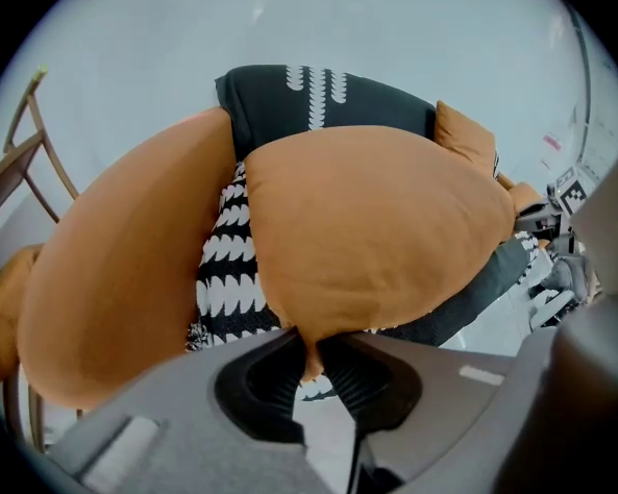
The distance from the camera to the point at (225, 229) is 223 mm.
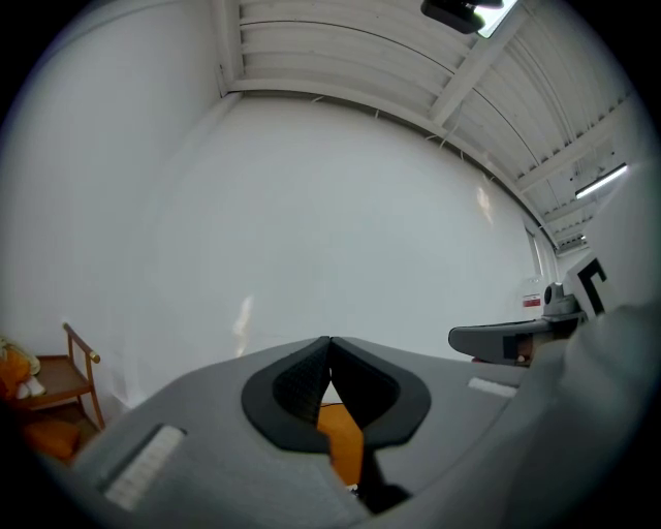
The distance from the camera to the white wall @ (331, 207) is 797 mm.
